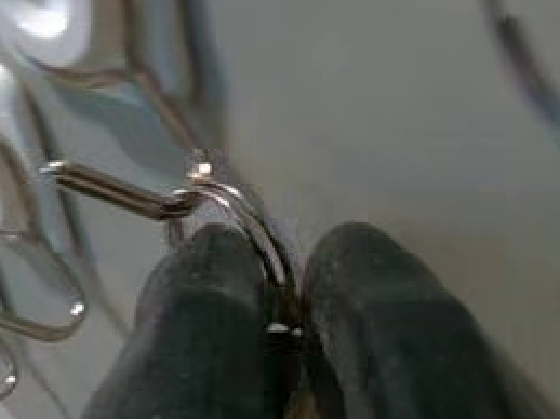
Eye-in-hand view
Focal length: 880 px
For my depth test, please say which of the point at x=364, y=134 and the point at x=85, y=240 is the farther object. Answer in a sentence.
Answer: Of the point at x=364, y=134 and the point at x=85, y=240, the one farther from the camera is the point at x=85, y=240.
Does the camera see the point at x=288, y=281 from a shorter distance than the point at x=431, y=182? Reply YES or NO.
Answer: NO.
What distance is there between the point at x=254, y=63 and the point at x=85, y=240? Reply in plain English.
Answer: Straight-line distance, the point at x=254, y=63 to the point at x=85, y=240: 0.065 m.
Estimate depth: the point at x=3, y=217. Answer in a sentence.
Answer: From where the picture was taken, the point at x=3, y=217 is about 0.159 m away.
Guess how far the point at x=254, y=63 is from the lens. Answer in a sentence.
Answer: The photo places the point at x=254, y=63 at a depth of 0.102 m.
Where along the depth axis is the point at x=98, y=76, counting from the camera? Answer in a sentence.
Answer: The camera is separated from the point at x=98, y=76 by 0.117 m.
